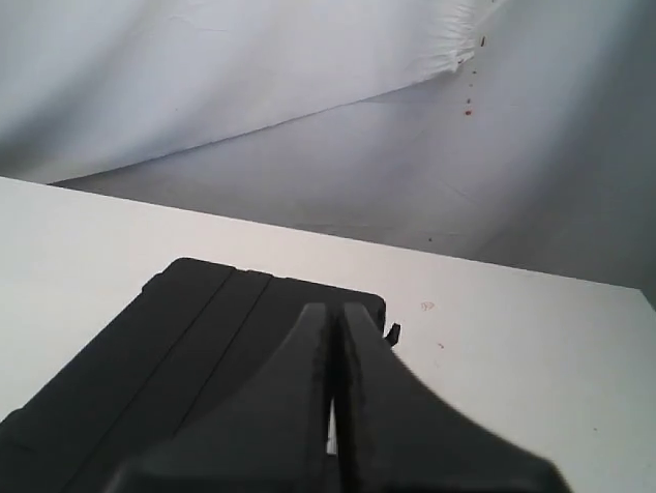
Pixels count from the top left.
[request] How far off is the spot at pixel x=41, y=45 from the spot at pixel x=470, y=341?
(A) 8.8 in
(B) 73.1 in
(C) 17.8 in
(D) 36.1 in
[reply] (D) 36.1 in
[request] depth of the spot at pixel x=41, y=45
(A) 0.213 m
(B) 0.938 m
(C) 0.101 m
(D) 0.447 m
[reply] (B) 0.938 m
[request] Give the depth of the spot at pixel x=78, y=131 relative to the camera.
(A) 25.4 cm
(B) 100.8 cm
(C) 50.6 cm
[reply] (B) 100.8 cm
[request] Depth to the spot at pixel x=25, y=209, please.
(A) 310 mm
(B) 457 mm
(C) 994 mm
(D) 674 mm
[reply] (D) 674 mm
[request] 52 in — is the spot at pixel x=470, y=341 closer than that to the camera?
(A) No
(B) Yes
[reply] (B) Yes
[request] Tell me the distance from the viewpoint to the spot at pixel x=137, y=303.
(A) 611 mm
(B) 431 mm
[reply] (B) 431 mm
